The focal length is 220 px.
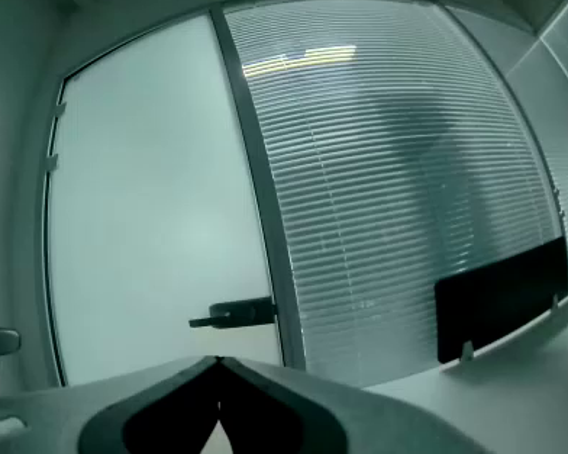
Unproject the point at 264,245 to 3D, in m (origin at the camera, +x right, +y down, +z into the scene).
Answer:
(-0.052, 0.051, 0.597)

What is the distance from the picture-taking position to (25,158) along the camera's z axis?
0.597m

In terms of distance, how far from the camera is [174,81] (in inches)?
27.39

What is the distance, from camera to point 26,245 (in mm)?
519

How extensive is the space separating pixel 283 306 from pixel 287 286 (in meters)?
0.053

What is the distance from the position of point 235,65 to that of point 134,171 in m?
0.522

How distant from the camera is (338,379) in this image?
1.733 feet

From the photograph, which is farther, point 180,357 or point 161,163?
point 161,163

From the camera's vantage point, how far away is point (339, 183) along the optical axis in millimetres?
635

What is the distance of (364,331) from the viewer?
22.17 inches

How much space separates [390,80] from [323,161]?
0.437 m

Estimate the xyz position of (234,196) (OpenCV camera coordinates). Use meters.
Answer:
(-0.141, -0.090, 0.619)

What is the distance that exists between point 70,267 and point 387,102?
1.273m

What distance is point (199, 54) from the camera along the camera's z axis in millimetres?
724

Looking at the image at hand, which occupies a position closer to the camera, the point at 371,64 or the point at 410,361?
the point at 410,361

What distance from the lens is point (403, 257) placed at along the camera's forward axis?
60.6cm

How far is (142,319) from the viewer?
536mm

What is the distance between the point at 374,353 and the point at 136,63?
141.5cm

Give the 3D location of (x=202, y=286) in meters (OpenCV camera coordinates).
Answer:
(-0.225, 0.168, 0.568)

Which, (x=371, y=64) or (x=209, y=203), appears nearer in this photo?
(x=209, y=203)

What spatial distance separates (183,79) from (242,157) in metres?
0.440
